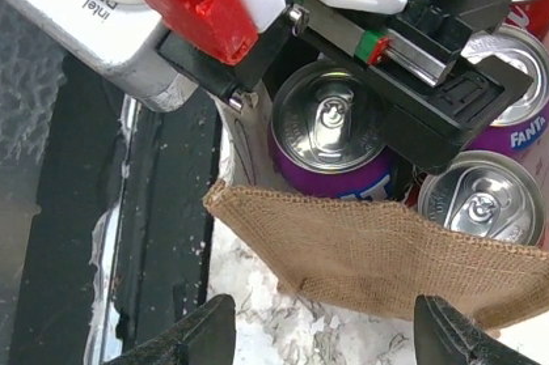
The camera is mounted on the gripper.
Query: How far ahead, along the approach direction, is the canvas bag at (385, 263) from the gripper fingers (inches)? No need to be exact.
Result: 2 inches.
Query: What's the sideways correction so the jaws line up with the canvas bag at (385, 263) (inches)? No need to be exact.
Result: Right: 1 inch.
